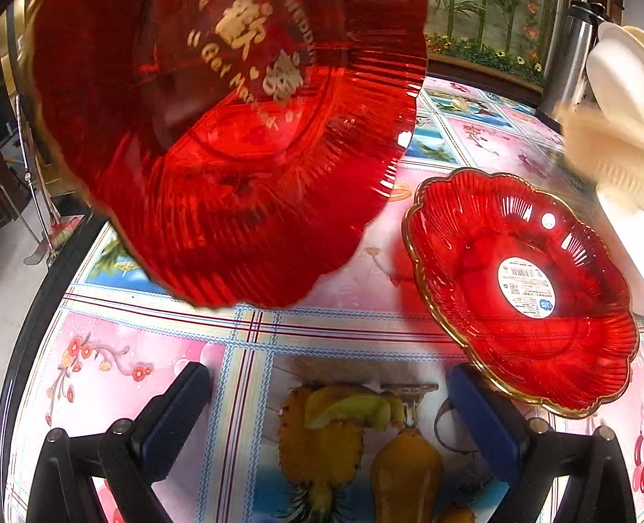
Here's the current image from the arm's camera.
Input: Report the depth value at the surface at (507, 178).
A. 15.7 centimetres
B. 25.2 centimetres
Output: A. 15.7 centimetres
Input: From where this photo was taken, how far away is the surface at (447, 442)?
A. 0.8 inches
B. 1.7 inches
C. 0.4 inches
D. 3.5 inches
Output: D. 3.5 inches
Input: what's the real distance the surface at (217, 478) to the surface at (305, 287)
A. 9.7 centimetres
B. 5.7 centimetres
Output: A. 9.7 centimetres
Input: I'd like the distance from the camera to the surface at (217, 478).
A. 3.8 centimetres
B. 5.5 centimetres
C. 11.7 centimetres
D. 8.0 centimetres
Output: D. 8.0 centimetres
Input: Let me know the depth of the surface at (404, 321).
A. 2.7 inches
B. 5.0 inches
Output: B. 5.0 inches
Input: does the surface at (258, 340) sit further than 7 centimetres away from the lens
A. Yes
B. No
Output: A. Yes
